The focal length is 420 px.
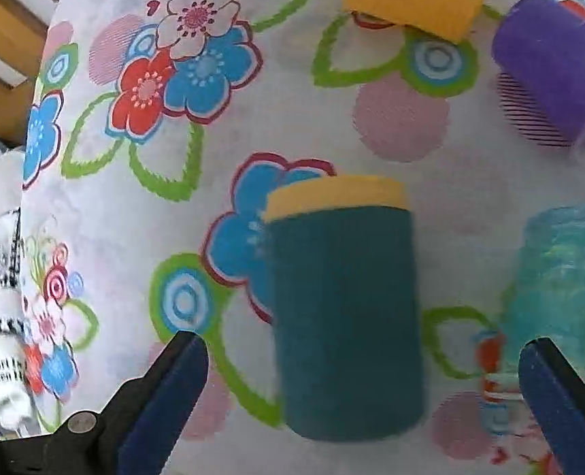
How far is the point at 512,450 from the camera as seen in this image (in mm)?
175

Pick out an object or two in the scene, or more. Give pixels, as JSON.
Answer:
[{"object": "yellow band", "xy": [339, 195]}]

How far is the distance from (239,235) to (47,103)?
0.232 meters

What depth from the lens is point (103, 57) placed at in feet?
0.979

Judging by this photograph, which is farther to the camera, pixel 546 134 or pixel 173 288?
pixel 173 288

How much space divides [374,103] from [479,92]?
0.203ft

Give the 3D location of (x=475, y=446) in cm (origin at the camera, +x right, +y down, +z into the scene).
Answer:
(8.9, 10.9, 18.1)

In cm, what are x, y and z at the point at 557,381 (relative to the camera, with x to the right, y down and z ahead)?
(6.2, 3.6, 8.2)

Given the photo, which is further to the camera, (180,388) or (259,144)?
(259,144)

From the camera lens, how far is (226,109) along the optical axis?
0.254 metres

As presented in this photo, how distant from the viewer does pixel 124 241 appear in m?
0.257

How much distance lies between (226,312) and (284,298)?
0.070m

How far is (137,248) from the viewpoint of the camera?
0.253m

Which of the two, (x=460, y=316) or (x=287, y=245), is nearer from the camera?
(x=287, y=245)

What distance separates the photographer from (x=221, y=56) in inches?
10.38

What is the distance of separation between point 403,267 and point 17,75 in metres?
0.735

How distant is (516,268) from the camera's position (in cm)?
19.1

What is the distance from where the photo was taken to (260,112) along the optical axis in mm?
246
